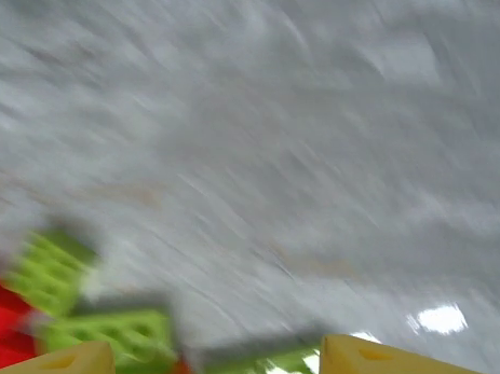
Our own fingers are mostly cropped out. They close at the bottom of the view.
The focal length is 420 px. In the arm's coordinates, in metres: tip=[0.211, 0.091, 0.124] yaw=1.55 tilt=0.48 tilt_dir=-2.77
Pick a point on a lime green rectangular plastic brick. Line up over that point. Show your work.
Lime green rectangular plastic brick: at (49, 274)
Spot straight below the gripper: (261, 272)
Offset right in the picture: about -0.097 m
Offset up in the picture: about 0.002 m
Picture right, in the arm's axes = (cos(yaw), sin(yaw)) = (cos(1.55), sin(1.55)) = (0.021, 1.000)
Picture up, in the arm's axes = (-sin(yaw), cos(yaw)) = (-1.000, 0.021)
Move = offset right * picture right + offset up * picture up = -0.097 * (0.021, 1.000) + 0.002 * (-1.000, 0.021) = (-0.004, -0.097) m
New position = tip + move = (0.211, 0.091) + (-0.004, -0.097) = (0.207, -0.006) m
Distance to move = sqrt((-0.004)^2 + (-0.097)^2) = 0.097 m
Lined up before moving (within 0.02 m)? 0.097 >= 0.02, so no
